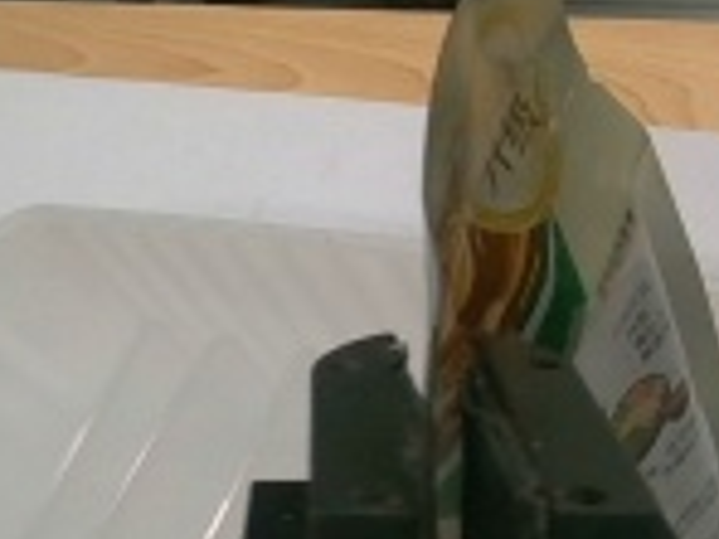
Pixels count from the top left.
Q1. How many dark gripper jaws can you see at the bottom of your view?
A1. Two dark gripper jaws are visible.

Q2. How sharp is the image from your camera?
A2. Blurry and low in detail.

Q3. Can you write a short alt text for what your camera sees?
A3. A robot gripper's dark jaws hold a printed packet beside a translucent, ridged plastic surface.

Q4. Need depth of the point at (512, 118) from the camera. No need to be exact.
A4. Approximately 11 centimeters.

